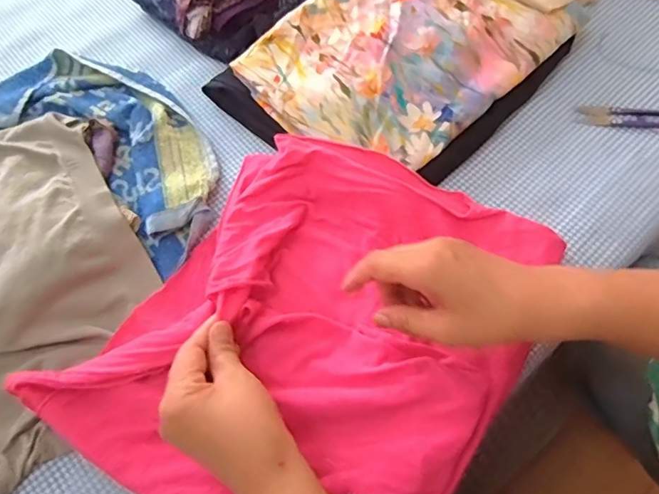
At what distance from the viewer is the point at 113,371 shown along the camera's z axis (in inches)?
15.10

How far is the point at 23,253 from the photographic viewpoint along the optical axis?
16.49 inches

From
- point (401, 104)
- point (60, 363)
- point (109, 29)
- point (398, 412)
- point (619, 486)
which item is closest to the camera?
point (398, 412)

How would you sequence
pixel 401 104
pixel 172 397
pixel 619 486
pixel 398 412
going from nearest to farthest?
1. pixel 172 397
2. pixel 398 412
3. pixel 401 104
4. pixel 619 486

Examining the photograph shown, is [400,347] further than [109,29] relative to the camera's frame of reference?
No

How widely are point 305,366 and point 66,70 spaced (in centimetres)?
42.6

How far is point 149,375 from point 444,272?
0.238 m

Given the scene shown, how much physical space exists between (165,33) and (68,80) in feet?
0.394

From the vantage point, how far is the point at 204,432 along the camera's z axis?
0.320m

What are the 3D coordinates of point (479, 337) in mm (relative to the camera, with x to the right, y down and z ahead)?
(97, 58, 322)

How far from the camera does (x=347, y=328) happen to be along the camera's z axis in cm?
40.6

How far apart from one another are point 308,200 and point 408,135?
0.360ft

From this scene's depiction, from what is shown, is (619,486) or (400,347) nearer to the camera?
(400,347)

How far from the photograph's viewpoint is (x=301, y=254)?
1.453ft

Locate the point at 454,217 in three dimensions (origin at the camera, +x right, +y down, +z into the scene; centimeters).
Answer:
(10.9, -2.6, 42.7)

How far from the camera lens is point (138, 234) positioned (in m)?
0.455

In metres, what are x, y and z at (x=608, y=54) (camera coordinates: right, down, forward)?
(0.297, -0.204, 0.505)

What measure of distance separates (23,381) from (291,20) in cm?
38.9

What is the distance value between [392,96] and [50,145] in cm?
33.1

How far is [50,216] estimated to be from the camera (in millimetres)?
437

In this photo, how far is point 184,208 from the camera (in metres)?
0.455

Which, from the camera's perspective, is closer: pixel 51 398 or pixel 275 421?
pixel 275 421

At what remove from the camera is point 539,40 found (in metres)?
0.470
